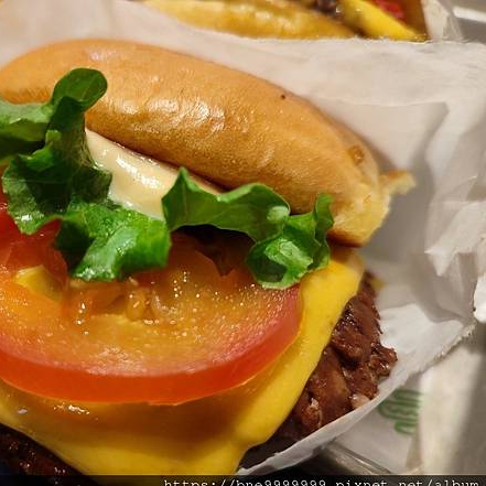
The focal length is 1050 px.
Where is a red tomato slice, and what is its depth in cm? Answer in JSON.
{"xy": [117, 325], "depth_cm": 20.7}
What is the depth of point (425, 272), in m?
0.261
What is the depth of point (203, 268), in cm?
21.5
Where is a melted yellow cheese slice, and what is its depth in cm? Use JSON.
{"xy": [119, 424], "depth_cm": 21.1}
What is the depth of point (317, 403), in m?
0.219
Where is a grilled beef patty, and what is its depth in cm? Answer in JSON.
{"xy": [309, 413], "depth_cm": 21.7}
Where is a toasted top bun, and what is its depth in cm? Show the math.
Position in the image: (215, 126)
Endpoints: (23, 56), (390, 192)
Size in pixels = sqrt((390 - 23)**2 + (192 - 56)**2) = 391 px
True size ~ 8.3 cm
Depth = focal length * true size / size in pixels = 1050 * 8.3 / 391 = 22.3 cm
